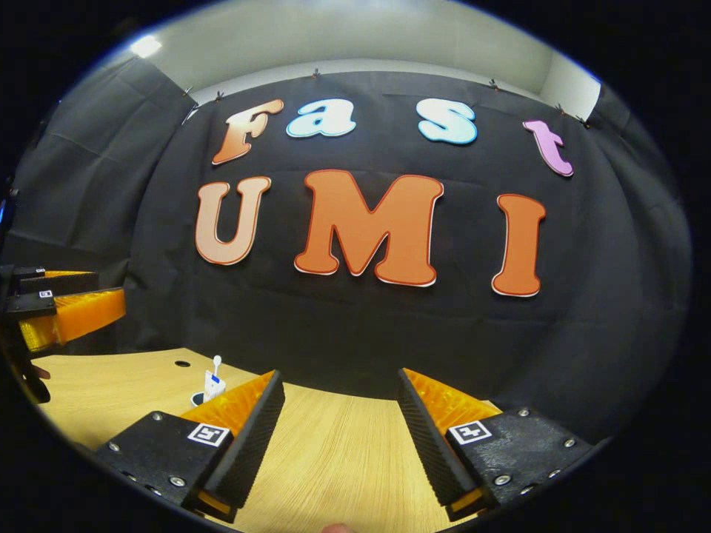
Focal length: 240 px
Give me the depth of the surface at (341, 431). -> 0.30m.
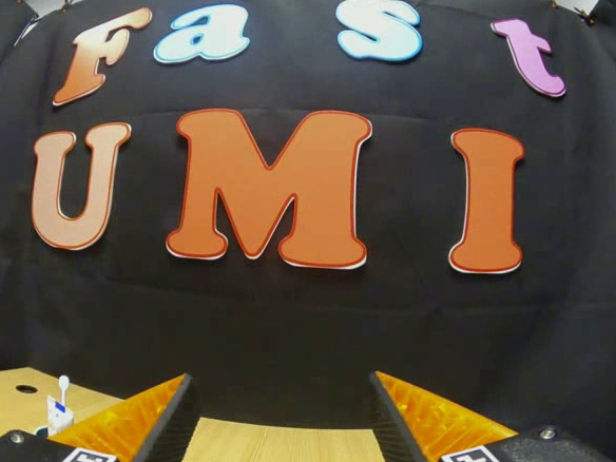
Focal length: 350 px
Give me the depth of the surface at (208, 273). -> 0.53m.
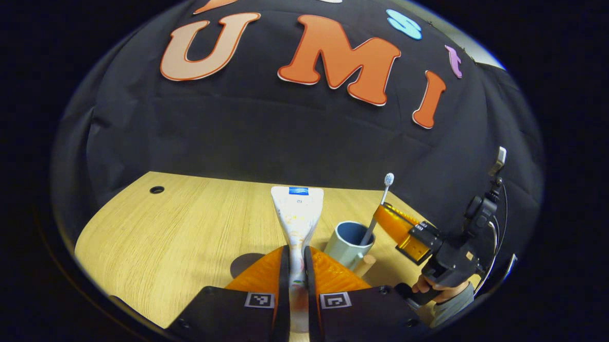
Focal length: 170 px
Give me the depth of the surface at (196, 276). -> 0.21m.
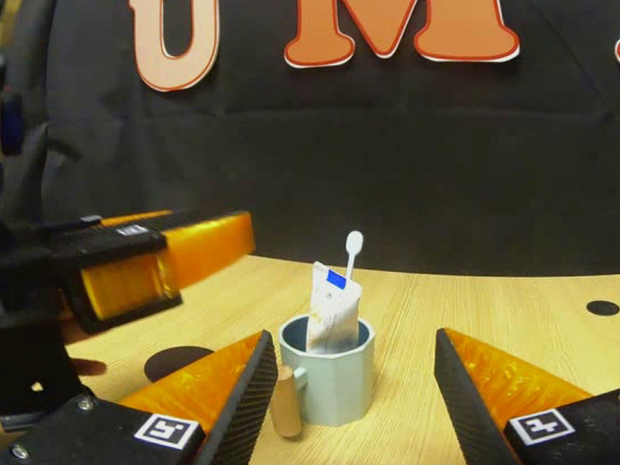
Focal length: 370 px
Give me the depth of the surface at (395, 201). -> 0.53m.
